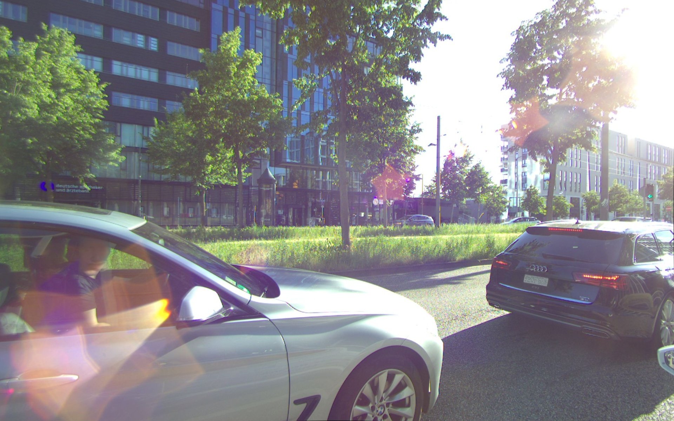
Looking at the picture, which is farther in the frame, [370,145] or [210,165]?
[210,165]

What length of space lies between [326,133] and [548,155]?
10.4m

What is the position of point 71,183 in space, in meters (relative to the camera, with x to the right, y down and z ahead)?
(-26.99, -2.86, 34.74)

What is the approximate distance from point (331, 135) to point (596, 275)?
6.41 metres

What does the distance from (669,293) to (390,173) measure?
19.9 meters

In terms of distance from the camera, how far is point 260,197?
29266mm

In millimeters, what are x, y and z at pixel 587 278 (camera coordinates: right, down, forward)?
(2709, 685, 3773)

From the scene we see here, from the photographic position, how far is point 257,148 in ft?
61.8

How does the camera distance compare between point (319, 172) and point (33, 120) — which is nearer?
point (33, 120)

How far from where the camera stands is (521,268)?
437 centimetres

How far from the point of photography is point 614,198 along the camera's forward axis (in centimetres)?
6804

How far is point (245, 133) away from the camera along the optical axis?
20310 millimetres

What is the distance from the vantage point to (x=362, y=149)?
2092 cm

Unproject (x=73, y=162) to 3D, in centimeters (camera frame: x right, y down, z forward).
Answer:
(-1805, -328, 2342)

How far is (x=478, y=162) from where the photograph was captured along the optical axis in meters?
28.4

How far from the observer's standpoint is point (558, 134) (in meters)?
13.8

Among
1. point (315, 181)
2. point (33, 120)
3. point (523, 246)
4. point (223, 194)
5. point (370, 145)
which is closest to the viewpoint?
point (523, 246)

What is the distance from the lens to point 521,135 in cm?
1455

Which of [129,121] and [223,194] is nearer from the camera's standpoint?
[129,121]

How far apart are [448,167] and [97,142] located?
35784 millimetres

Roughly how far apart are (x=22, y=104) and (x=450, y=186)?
3816cm

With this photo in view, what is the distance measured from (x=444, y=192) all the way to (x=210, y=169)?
30.4m

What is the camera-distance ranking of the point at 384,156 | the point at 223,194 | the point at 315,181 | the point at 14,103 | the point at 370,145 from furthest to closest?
the point at 315,181 → the point at 223,194 → the point at 384,156 → the point at 370,145 → the point at 14,103
